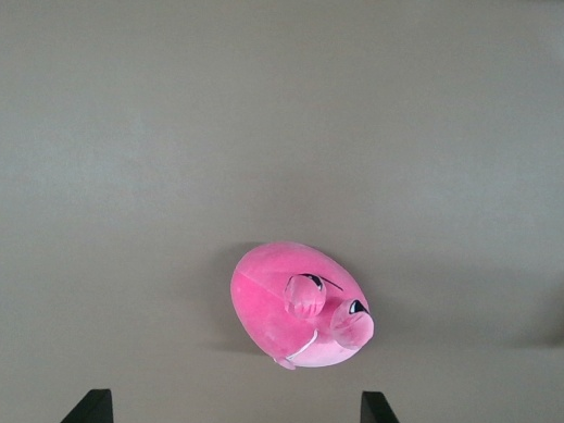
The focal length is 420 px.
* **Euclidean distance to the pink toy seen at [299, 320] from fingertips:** 301 mm.
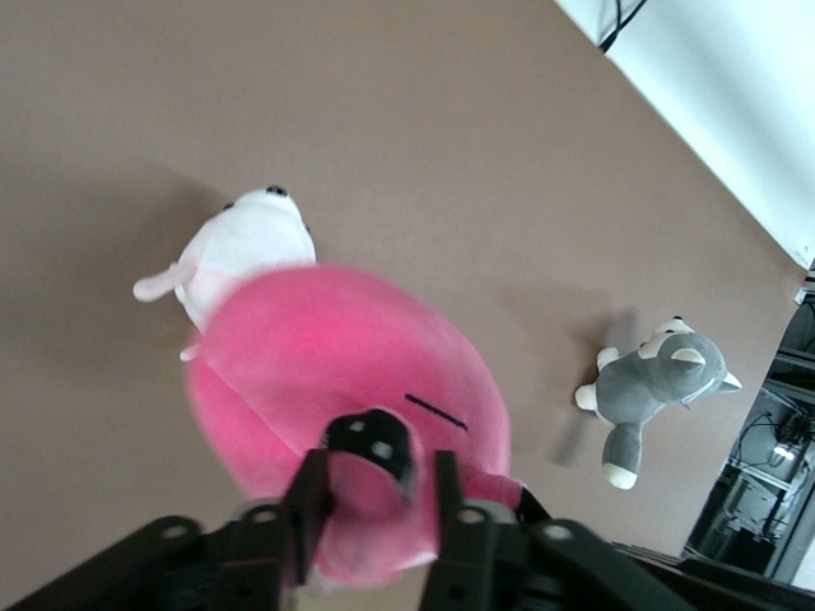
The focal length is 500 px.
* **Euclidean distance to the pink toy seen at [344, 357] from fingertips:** 50 mm.
